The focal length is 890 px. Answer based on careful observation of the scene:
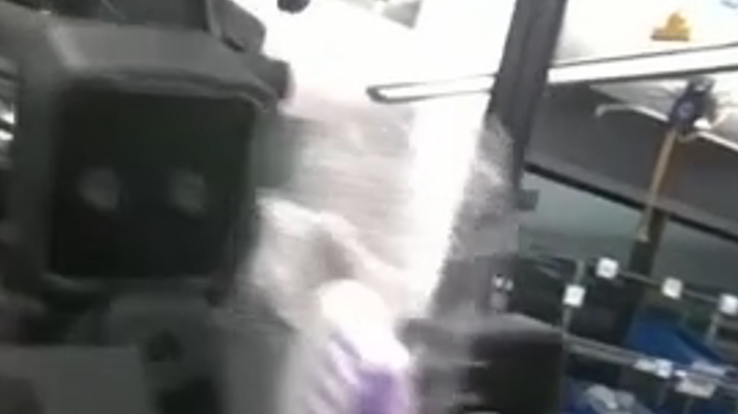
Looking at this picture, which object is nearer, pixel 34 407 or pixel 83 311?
pixel 34 407

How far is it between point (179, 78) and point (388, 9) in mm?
5066

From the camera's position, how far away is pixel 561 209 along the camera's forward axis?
18.197 feet

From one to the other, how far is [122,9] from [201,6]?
24 millimetres

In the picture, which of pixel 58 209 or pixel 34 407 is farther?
pixel 58 209

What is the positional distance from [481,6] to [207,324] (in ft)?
15.061

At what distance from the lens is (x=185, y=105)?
0.571ft

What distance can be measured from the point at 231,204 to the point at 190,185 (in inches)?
0.41

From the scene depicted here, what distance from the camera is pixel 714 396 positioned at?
5.682 meters

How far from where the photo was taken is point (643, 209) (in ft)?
18.991

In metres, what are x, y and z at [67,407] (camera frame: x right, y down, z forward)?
(-0.048, 0.032, 0.135)

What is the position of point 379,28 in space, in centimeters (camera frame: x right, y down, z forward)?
(3.2, -97.4, 512.2)

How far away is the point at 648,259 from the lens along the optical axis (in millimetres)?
5741

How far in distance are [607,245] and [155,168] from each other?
5672 mm

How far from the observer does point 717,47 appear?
3142mm

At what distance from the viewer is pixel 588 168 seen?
5.655 meters

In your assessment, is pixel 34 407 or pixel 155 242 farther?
pixel 155 242

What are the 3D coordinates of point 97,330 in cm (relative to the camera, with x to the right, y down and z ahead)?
(-5.4, 2.4, 16.9)

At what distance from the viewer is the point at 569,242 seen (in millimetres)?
5548

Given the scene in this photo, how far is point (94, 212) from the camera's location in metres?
0.173

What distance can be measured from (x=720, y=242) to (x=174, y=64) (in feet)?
20.270
